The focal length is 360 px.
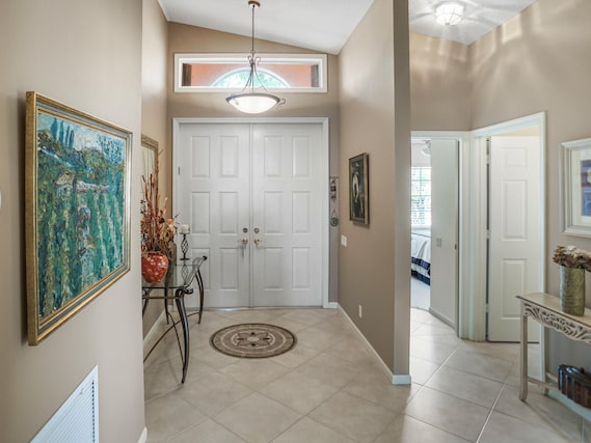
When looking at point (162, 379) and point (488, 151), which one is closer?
point (162, 379)

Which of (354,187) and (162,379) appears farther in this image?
(354,187)

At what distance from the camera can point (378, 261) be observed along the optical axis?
3.13 metres

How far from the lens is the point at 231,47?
14.3 ft

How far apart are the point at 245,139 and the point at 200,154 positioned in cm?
58

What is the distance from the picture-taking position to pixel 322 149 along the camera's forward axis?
4557mm

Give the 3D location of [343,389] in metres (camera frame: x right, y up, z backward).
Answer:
(0.35, -1.25, -2.70)

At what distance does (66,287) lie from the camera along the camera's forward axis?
44.2 inches

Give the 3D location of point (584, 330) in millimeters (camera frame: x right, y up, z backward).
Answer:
(1628, -616, -2109)

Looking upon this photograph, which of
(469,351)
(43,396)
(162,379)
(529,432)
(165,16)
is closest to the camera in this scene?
(43,396)

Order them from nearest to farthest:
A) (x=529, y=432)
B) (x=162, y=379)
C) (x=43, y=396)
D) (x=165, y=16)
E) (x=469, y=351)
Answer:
1. (x=43, y=396)
2. (x=529, y=432)
3. (x=162, y=379)
4. (x=469, y=351)
5. (x=165, y=16)

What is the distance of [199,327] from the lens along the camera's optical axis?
394cm

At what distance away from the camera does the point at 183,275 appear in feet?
10.0

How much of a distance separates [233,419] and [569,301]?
2200 mm

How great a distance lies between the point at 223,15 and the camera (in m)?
3.86

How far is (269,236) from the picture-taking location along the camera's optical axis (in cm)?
459

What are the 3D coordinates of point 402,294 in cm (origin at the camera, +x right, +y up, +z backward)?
(80, -55, -277)

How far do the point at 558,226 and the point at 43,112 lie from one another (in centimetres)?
307

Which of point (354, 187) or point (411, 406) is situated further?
point (354, 187)

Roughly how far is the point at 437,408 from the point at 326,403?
745 millimetres

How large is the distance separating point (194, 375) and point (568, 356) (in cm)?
273

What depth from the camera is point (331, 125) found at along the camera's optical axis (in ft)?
14.7

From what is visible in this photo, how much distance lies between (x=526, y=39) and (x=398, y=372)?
2806 millimetres
